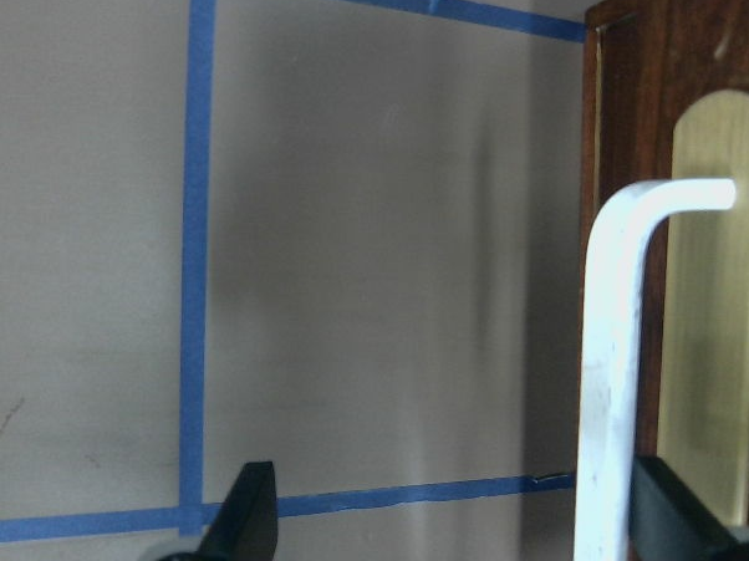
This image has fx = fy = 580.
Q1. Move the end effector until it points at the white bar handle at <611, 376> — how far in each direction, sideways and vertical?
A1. Right by 4.0 cm; up by 3.1 cm

